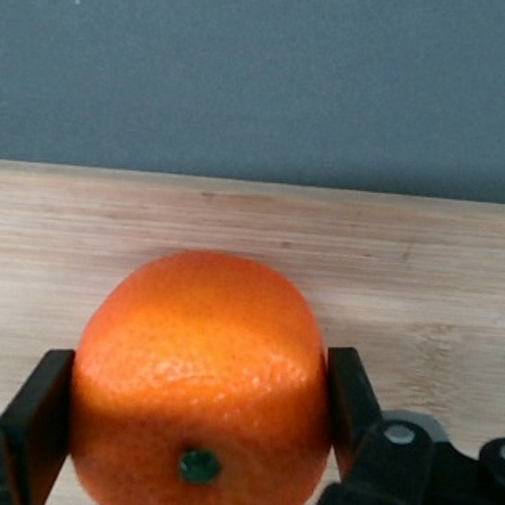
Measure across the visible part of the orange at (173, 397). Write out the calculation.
Real span ~ 5.8 cm
Endpoints: (72, 397), (325, 397)
Span in pixels = 325 - 72 = 253 px
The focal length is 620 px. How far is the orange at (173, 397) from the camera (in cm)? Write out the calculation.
Depth = focal length * real span / span in pixels = 620 * 5.8 / 253 = 14.2 cm
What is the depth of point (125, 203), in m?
0.180
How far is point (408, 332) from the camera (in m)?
0.187
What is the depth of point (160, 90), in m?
0.186
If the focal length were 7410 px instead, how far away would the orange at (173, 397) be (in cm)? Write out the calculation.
Depth = focal length * real span / span in pixels = 7410 * 5.8 / 253 = 169.9 cm
